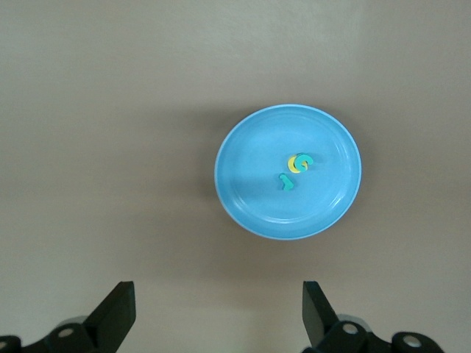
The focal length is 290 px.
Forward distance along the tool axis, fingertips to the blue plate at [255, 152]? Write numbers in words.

ten inches

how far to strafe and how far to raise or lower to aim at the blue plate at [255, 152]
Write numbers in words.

right by one inch and up by three inches

